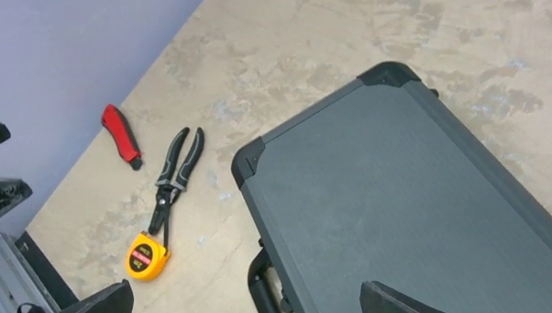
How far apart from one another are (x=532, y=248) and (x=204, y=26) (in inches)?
25.07

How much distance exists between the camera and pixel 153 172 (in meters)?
0.62

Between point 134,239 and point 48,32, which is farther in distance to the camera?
point 48,32

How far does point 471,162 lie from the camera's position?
1.118 ft

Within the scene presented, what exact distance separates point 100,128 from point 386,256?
1.997ft

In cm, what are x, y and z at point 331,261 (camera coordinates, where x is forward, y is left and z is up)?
(34.4, -4.8, -9.1)

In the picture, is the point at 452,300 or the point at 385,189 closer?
the point at 452,300

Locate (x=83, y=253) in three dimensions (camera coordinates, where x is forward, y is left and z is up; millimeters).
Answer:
(599, 303, -153)

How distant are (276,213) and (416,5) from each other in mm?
381

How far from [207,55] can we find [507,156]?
489mm

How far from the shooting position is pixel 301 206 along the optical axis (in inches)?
14.96

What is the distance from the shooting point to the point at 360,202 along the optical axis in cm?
35.8

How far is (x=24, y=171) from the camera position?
2.158 ft

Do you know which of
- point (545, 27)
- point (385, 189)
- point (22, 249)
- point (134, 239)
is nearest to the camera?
point (385, 189)

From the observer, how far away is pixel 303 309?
33.7cm

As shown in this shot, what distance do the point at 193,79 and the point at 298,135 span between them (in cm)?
33.7

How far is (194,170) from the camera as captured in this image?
23.30 inches

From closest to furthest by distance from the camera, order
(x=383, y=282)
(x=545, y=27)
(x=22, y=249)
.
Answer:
1. (x=383, y=282)
2. (x=545, y=27)
3. (x=22, y=249)

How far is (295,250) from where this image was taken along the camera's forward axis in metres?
0.36

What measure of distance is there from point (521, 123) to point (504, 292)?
235 mm

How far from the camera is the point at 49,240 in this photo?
642 millimetres

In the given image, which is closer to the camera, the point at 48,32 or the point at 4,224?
the point at 48,32

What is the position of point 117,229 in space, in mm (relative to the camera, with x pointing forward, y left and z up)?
(596, 245, -112)
